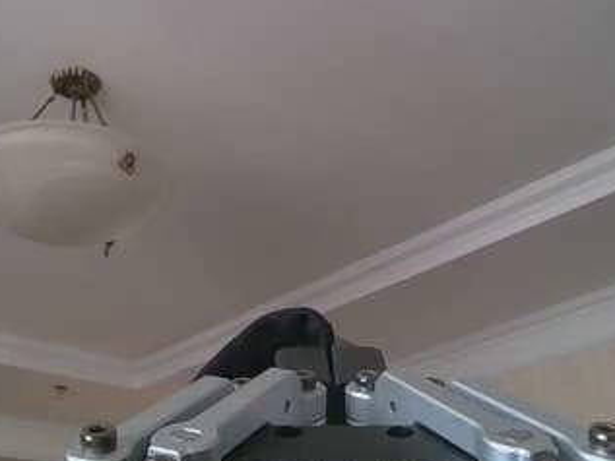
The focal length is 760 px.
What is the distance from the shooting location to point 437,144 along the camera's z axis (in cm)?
261.7

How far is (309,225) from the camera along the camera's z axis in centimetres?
306.2

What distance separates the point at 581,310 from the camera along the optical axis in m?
3.71

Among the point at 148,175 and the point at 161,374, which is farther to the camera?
the point at 161,374

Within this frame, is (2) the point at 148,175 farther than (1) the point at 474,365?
No

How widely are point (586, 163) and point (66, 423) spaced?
144.45 inches

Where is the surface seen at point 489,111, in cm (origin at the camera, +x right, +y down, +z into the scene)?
(59.3, -39.0, 247.7)

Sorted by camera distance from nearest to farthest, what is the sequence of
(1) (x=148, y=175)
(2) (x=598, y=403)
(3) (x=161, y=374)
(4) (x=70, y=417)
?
(1) (x=148, y=175) < (2) (x=598, y=403) < (3) (x=161, y=374) < (4) (x=70, y=417)

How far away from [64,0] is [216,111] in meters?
0.61

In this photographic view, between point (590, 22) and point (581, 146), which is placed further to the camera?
point (581, 146)

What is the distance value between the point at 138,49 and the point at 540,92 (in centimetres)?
124.7

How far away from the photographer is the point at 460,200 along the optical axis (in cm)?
297.9

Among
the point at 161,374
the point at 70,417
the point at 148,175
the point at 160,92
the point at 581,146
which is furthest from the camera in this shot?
the point at 70,417

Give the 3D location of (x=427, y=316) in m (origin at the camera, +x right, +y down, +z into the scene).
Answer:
(0.577, 0.412, 3.714)

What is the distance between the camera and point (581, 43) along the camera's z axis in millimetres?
2214

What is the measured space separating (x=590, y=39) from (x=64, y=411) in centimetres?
382.1

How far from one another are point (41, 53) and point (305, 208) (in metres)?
1.20

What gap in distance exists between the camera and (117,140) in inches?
72.18

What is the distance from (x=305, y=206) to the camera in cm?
291.8

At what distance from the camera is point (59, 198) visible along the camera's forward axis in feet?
6.29

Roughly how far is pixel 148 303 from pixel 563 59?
2.20m

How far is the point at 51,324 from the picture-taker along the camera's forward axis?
12.327 ft

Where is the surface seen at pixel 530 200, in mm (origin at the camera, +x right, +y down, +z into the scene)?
(855, -118, 2942)
